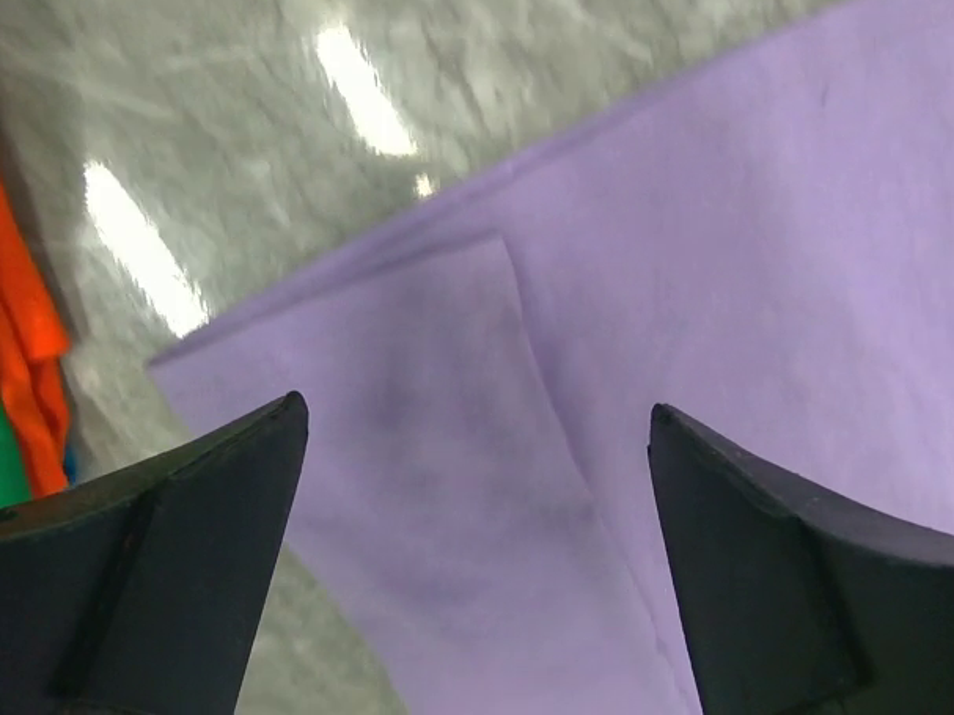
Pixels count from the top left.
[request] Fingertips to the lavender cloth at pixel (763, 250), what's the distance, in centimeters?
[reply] About 14.8 cm straight-line.
